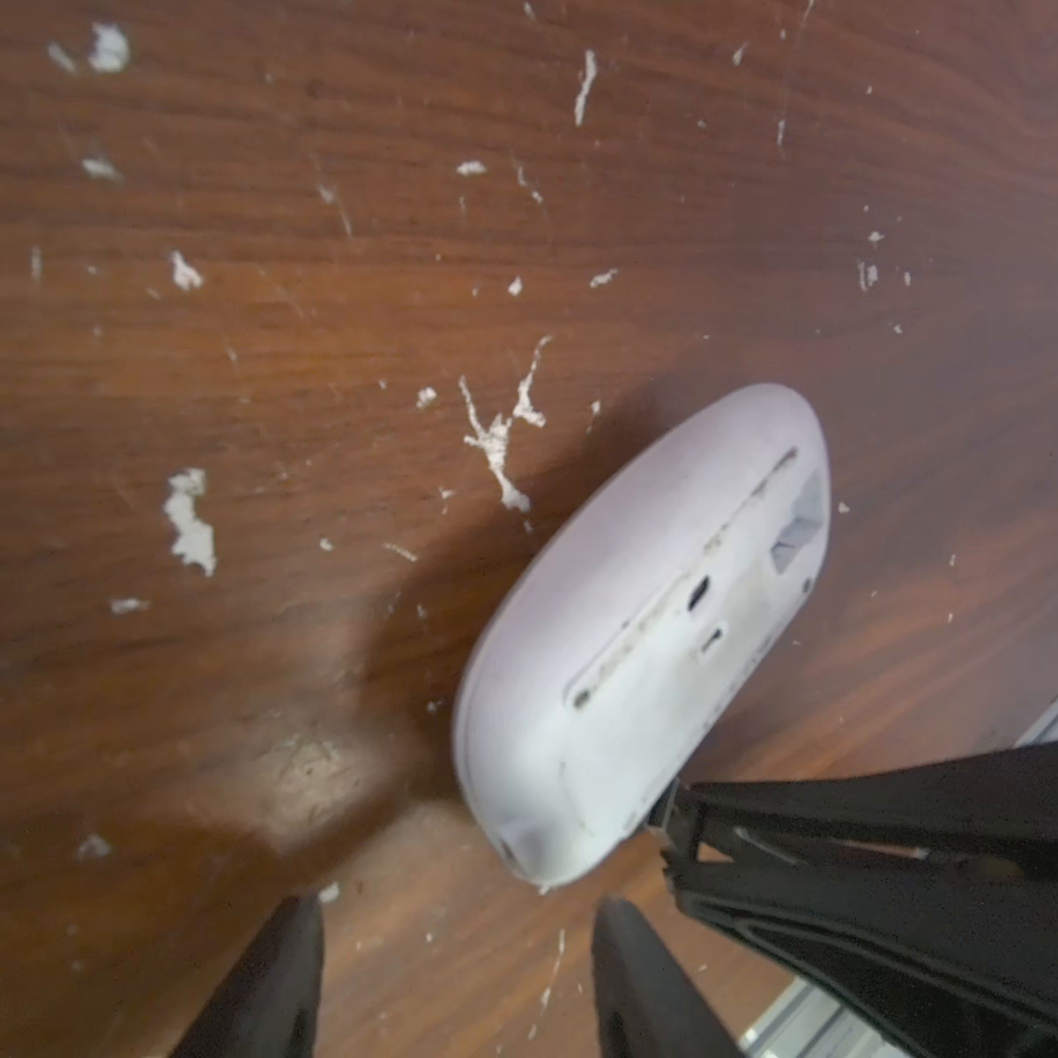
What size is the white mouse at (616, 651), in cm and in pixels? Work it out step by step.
Real size ≈ 10.4 cm
Opposite edges: (483, 829), (805, 400)
Size in pixels = √((805 - 483)² + (829 - 400)²) = 536 px
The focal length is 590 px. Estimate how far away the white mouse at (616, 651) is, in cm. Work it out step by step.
Distance = focal length × real size / size in pixels = 590 × 10.4 / 536 = 11.4 cm
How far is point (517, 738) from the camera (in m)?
0.10
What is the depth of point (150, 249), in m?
0.08
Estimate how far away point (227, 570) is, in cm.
9.6
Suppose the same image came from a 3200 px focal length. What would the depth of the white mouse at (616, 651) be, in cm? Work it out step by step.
Distance = focal length × real size / size in pixels = 3200 × 10.4 / 536 = 62.1 cm
